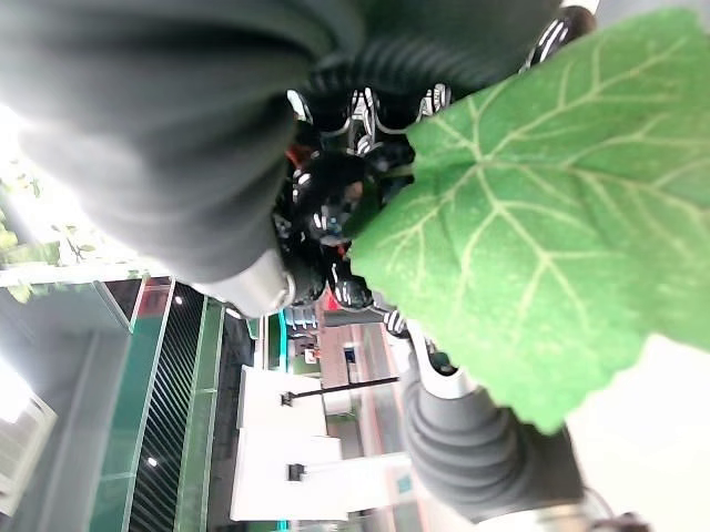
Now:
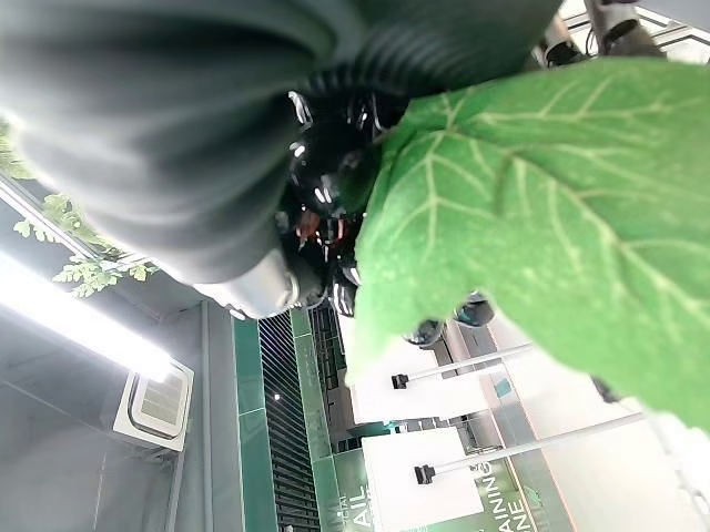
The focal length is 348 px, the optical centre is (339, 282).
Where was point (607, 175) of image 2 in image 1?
moved
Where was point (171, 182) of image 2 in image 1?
on the gripper
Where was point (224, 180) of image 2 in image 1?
on the gripper
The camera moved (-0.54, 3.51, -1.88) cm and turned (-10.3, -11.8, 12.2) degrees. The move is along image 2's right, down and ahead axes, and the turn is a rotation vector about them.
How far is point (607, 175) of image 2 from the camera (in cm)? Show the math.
Match in image 1: it moved, so can't triangulate
Depth ≈ 5.4 cm
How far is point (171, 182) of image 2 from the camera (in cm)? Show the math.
Match in image 1: it moves with the camera, so can't triangulate
Depth ≈ 5.8 cm
